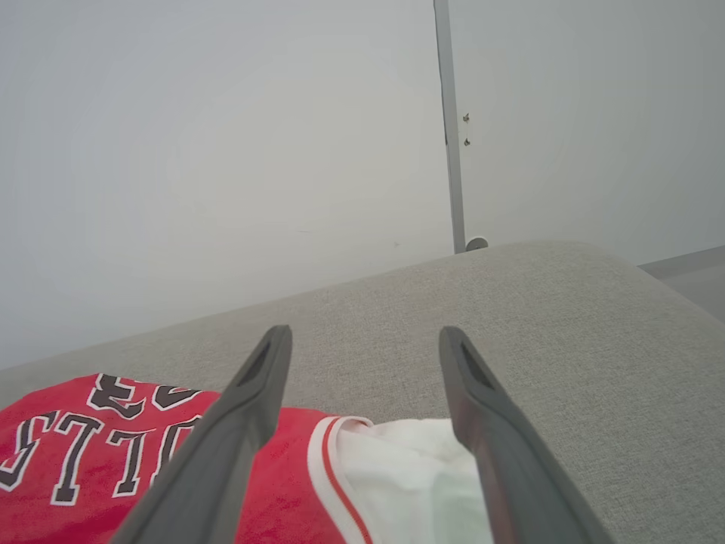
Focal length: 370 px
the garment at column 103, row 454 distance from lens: 236 millimeters
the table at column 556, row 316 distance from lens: 346 millimeters
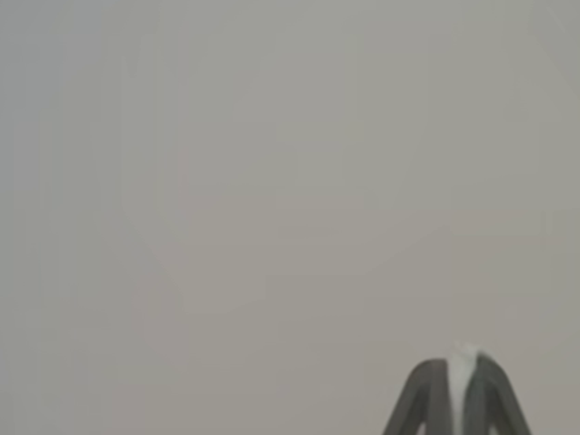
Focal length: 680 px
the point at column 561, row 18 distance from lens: 316 millimeters
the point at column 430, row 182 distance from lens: 333 millimeters
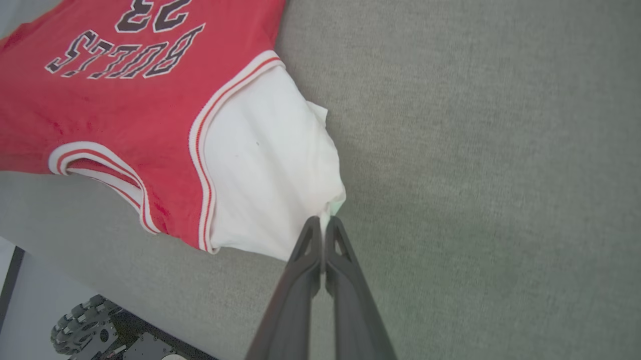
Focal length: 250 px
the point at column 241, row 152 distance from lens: 161 millimeters
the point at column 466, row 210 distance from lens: 160 millimeters
